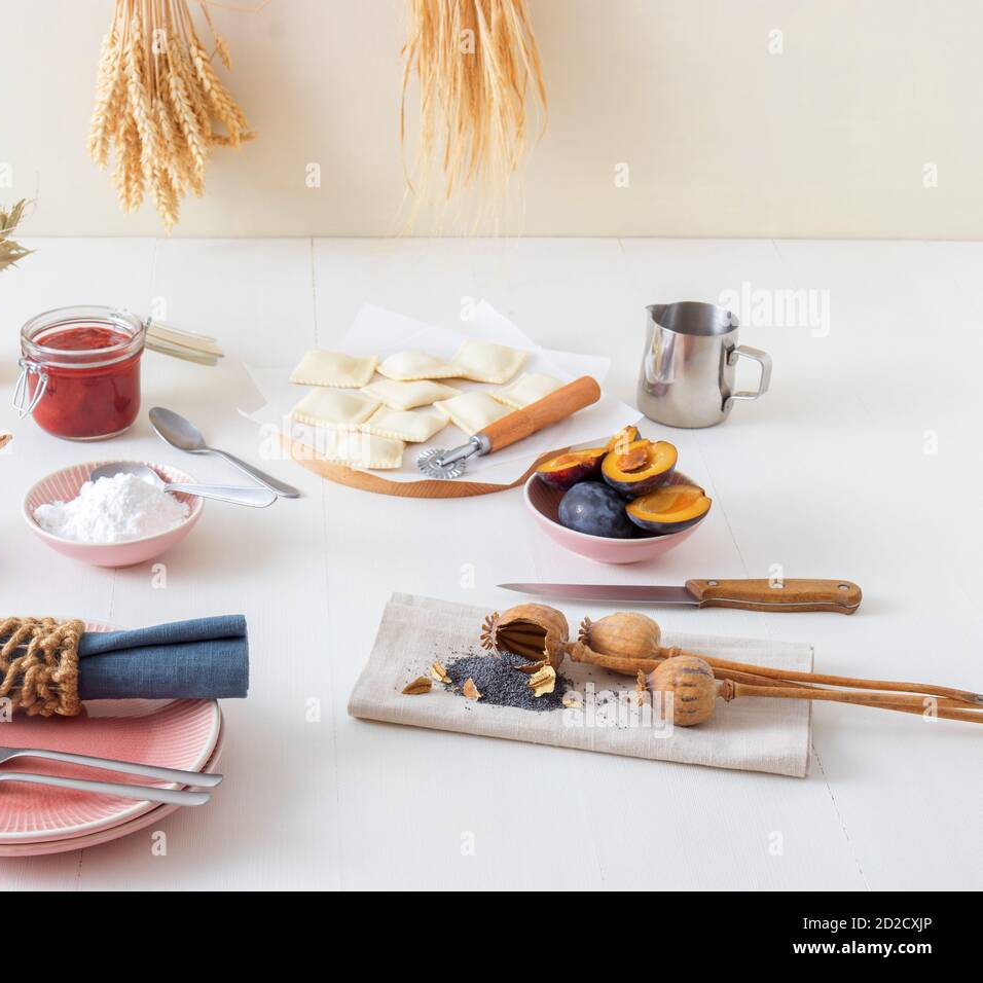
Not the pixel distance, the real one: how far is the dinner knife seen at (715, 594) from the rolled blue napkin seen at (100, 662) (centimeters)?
Straight line: 38.2cm.
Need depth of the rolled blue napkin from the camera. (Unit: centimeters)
Depth: 107.6cm.
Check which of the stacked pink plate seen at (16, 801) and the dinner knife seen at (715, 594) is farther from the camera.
The dinner knife.
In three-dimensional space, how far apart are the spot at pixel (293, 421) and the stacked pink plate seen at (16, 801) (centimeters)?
Around 46.9cm, point to point.
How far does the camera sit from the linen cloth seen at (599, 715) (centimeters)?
The linen cloth seen at (599, 715) sits about 111.2cm away.
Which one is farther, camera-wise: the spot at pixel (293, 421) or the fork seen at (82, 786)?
The spot at pixel (293, 421) is more distant.
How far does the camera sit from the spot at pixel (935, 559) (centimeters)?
I'd say 129.6cm.
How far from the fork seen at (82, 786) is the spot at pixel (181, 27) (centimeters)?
Estimated: 85.4cm.
